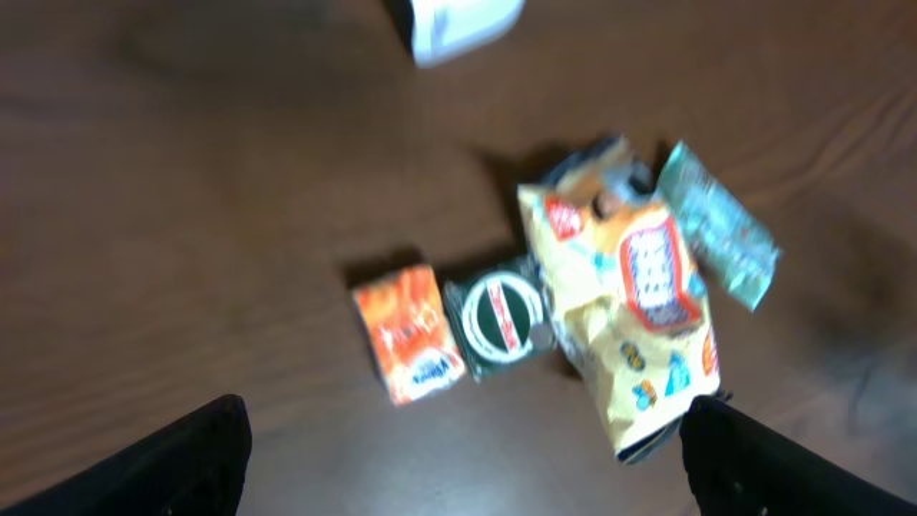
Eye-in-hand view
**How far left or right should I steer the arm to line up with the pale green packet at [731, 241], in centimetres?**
Looks like 20.1 cm to the right.

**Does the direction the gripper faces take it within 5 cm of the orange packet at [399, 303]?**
no

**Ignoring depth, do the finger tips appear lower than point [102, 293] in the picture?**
Yes.

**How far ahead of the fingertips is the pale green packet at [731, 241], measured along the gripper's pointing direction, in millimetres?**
Still 244 mm.

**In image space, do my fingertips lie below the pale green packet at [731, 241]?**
Yes.

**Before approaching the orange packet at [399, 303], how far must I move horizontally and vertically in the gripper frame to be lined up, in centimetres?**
Move 3.7 cm to the left and 7.4 cm down.

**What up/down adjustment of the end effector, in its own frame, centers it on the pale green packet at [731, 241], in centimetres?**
You'd move 6.7 cm down.

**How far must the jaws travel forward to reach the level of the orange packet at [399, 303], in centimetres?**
16.8 cm from the fingertips.

